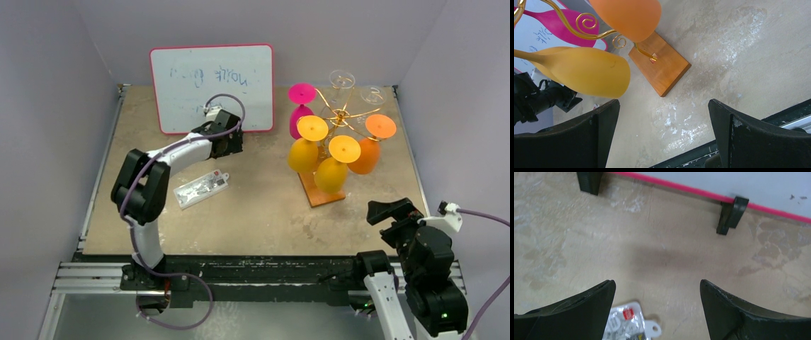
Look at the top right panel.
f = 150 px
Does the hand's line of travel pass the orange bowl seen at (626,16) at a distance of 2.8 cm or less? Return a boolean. False
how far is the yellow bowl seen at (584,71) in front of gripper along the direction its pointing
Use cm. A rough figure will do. About 7 cm.
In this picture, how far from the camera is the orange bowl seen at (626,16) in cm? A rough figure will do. About 22 cm.
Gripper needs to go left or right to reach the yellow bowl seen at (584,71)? Left.
